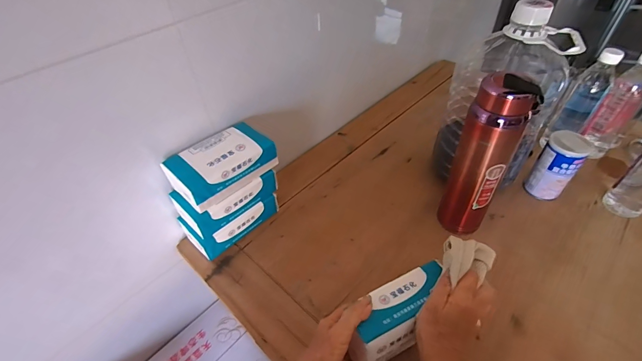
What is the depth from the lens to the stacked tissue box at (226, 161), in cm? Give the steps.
Opposite edges: (175, 190), (265, 135)
Physical size across the view ≈ 17.4 cm
Apparent size = √((265 − 175)² + (190 − 135)²) = 105 px
Focal length ≈ 320 px
Distance = focal length × physical size ÷ apparent size = 320 × 17.4 ÷ 105 = 53.0 cm
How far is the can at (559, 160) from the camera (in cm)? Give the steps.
Opposite edges: (579, 134), (532, 196)
Physical size across the view ≈ 14.8 cm
Apparent size = √((579 − 532)² + (196 − 134)²) = 78 px
Distance = focal length × physical size ÷ apparent size = 320 × 14.8 ÷ 78 = 60.7 cm
